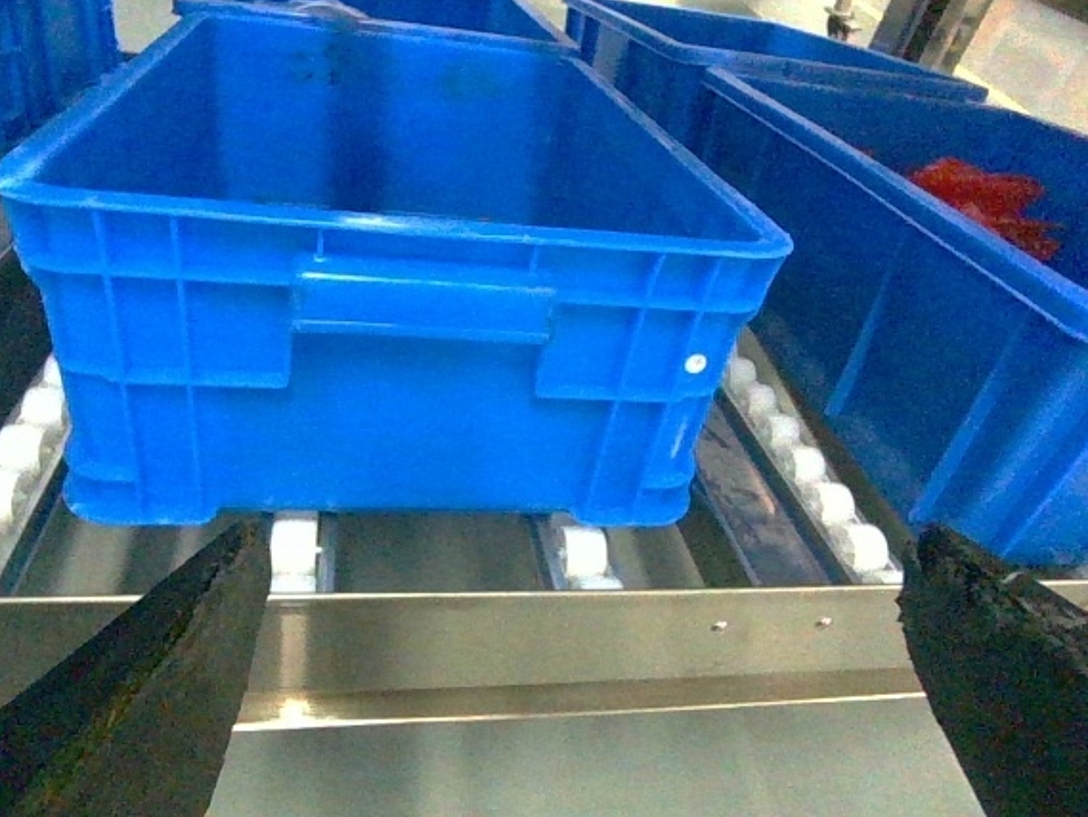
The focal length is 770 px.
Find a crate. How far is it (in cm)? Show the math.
Location: (379, 261)
Edges: (16, 249), (788, 249)
Size in pixels = 788 - 16 = 772 px
Real size ≈ 30.6 cm
Distance = focal length × real size / size in pixels = 770 × 30.6 / 772 = 30.5 cm
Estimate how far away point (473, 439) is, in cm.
35.8
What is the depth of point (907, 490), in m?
0.454
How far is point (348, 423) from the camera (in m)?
0.344
